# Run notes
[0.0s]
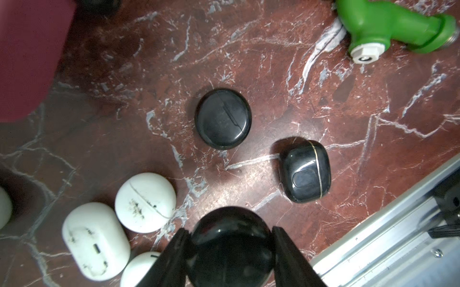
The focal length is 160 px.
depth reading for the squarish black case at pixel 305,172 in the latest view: 0.141 metres
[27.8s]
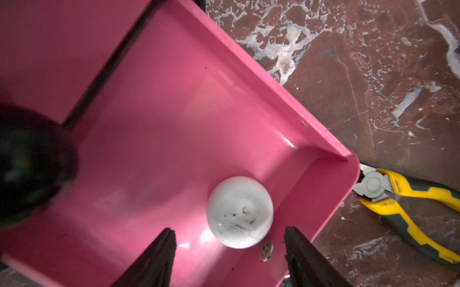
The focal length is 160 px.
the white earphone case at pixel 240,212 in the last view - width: 0.047 metres
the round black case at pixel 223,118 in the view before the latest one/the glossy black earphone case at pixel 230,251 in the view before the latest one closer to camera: the glossy black earphone case
